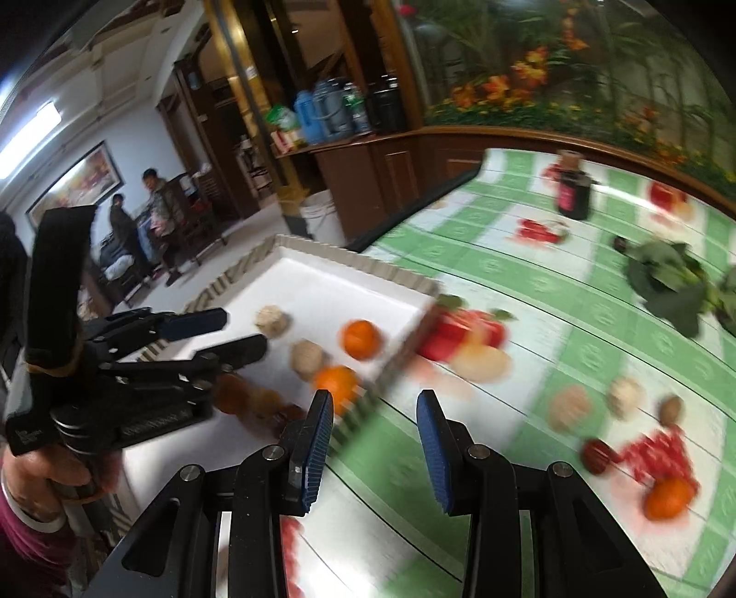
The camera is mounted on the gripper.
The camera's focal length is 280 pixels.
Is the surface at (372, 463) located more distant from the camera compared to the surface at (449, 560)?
Yes.
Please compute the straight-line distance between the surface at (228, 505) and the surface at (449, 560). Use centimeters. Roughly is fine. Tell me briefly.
Roughly 13 centimeters.
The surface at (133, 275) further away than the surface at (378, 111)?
Yes.
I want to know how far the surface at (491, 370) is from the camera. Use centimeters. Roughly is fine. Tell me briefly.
About 19 centimeters.
